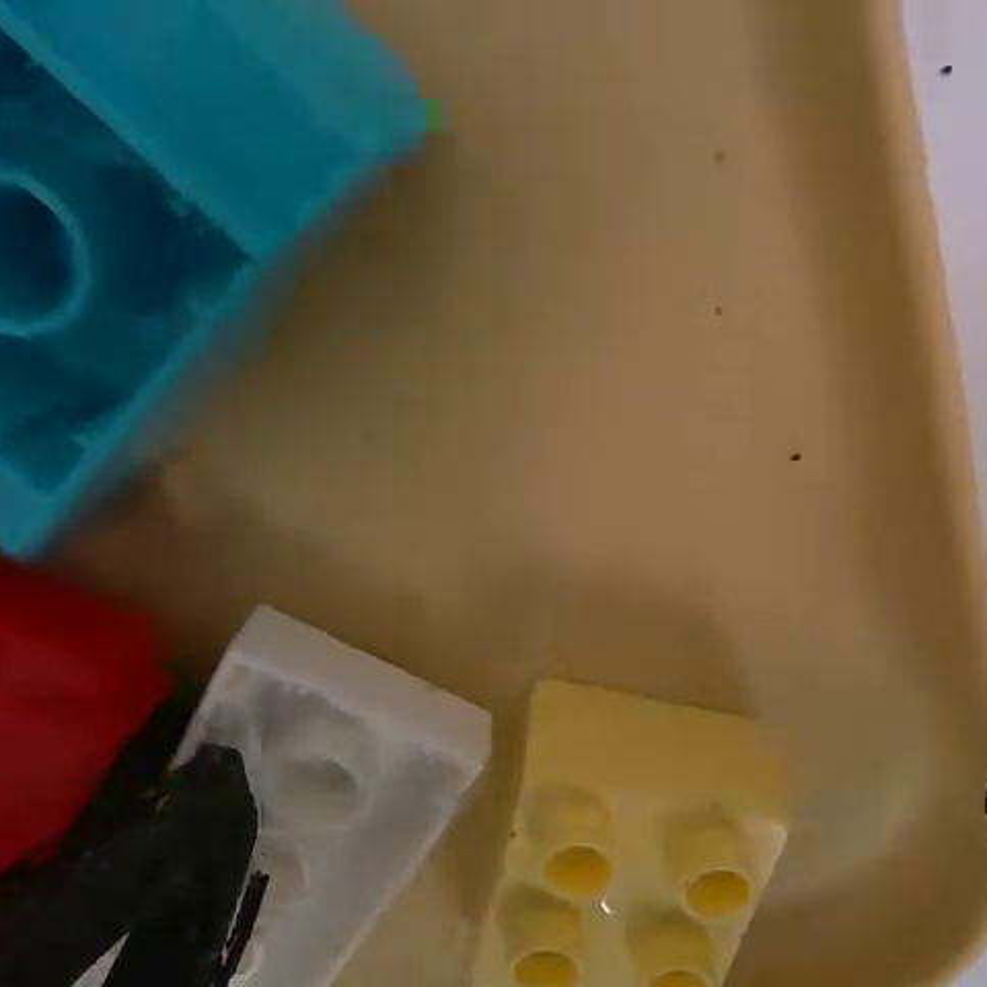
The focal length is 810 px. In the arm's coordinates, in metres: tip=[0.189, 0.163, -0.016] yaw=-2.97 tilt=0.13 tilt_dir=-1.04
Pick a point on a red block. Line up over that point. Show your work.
Red block: at (27, 708)
Going straight down, the gripper lands at: (611, 792)
Gap right in the picture ~ -0.062 m
Gap up in the picture ~ 0.015 m
Picture right, in the arm's axes = (cos(yaw), sin(yaw)) = (cos(-2.97), sin(-2.97)) = (-0.985, -0.171)
Picture up, in the arm's axes = (-sin(yaw), cos(yaw)) = (0.171, -0.985)
Move = gap right * picture right + gap up * picture up = -0.062 * (-0.985, -0.171) + 0.015 * (0.171, -0.985) = (0.064, -0.004) m
New position = tip + move = (0.189, 0.163) + (0.064, -0.004) = (0.253, 0.159) m
Length of the move = sqrt(0.064**2 + (-0.004)**2) = 0.064 m
Lined up to begin with (within 0.02 m)? 0.064 >= 0.02, so no
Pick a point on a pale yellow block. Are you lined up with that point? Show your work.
Pale yellow block: at (644, 833)
Going straight down, the gripper lands at: (611, 792)
Gap right in the picture ~ 0.004 m
Gap up in the picture ~ -0.006 m
Picture right, in the arm's axes = (cos(yaw), sin(yaw)) = (cos(-2.97), sin(-2.97)) = (-0.985, -0.171)
Picture up, in the arm's axes = (-sin(yaw), cos(yaw)) = (0.171, -0.985)
Move = gap right * picture right + gap up * picture up = 0.004 * (-0.985, -0.171) + (-0.006) * (0.171, -0.985) = (-0.005, 0.005) m
New position = tip + move = (0.189, 0.163) + (-0.005, 0.005) = (0.184, 0.168) m
Length of the move = sqrt((-0.005)**2 + 0.005**2) = 0.007 m
Lined up (within 0.02 m)? 0.007 < 0.02, so yes
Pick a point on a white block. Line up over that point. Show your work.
White block: at (323, 790)
Going straight down, the gripper lands at: (611, 792)
Gap right in the picture ~ -0.035 m
Gap up in the picture ~ 0.000 m
Picture right, in the arm's axes = (cos(yaw), sin(yaw)) = (cos(-2.97), sin(-2.97)) = (-0.985, -0.171)
Picture up, in the arm's axes = (-sin(yaw), cos(yaw)) = (0.171, -0.985)
Move = gap right * picture right + gap up * picture up = -0.035 * (-0.985, -0.171) + 0.000 * (0.171, -0.985) = (0.034, 0.006) m
New position = tip + move = (0.189, 0.163) + (0.034, 0.006) = (0.223, 0.169) m
Length of the move = sqrt(0.034**2 + 0.006**2) = 0.035 m
Lined up to begin with (within 0.02 m)? 0.035 >= 0.02, so no
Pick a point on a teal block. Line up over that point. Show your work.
Teal block: at (138, 204)
Going straight down, the gripper lands at: (611, 792)
Gap right in the picture ~ -0.039 m
Gap up in the picture ~ 0.066 m
Picture right, in the arm's axes = (cos(yaw), sin(yaw)) = (cos(-2.97), sin(-2.97)) = (-0.985, -0.171)
Picture up, in the arm's axes = (-sin(yaw), cos(yaw)) = (0.171, -0.985)
Move = gap right * picture right + gap up * picture up = -0.039 * (-0.985, -0.171) + 0.066 * (0.171, -0.985) = (0.050, -0.058) m
New position = tip + move = (0.189, 0.163) + (0.050, -0.058) = (0.239, 0.105) m
Length of the move = sqrt(0.050**2 + (-0.058)**2) = 0.077 m
Lined up to begin with (within 0.02 m)? 0.077 >= 0.02, so no
